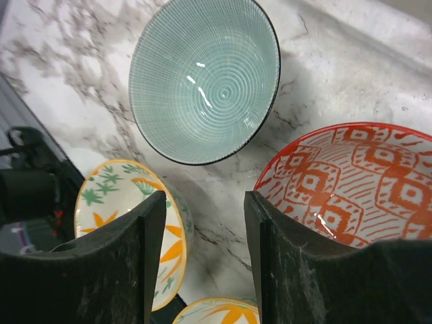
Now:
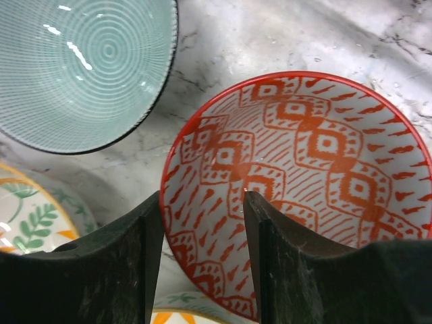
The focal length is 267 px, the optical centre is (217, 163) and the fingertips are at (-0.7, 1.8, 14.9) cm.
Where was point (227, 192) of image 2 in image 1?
[304, 213]
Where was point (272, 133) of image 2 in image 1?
[357, 173]
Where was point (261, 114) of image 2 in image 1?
[350, 153]
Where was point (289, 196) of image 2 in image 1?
[362, 233]
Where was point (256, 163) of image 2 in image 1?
[337, 195]
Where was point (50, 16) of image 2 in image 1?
[189, 69]
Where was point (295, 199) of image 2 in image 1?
[368, 238]
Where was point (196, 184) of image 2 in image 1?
[279, 198]
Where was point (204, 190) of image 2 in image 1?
[285, 205]
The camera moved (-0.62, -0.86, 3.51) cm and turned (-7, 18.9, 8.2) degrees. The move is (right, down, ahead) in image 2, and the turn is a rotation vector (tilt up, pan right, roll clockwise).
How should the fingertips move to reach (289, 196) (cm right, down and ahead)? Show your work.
Match in image 1: (362, 233)
Lens distortion: small, but the shift is too small to rely on once the turn is undone
Estimated depth ~ 15.3 cm
Right of the camera = (x - centre x) * depth / focal length = (289 - 217) * 15.3 / 267 = 4.1 cm
Down from the camera = (y - centre y) * depth / focal length = (196 - 163) * 15.3 / 267 = 1.9 cm
From the fingertips = (right, down, depth) - fingertips = (4.1, 1.9, 15.3) - (-0.7, 1.8, 14.9) = (4.8, 0.1, 0.4) cm
Would closing now pinch that exact spot? maybe
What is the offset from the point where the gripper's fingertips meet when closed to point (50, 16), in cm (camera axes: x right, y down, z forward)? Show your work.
Match in image 1: (189, 69)
Lens distortion: small, but the shift is too small to rely on once the turn is undone
Estimated depth ~ 14.8 cm
Right of the camera ~ -9.4 cm
Down from the camera ~ -8.3 cm
From the fingertips = (right, down, depth) - fingertips = (-9.4, -8.3, 14.8) - (-0.7, 1.8, 14.9) = (-8.7, -10.1, -0.1) cm
Would closing now pinch that exact spot? no
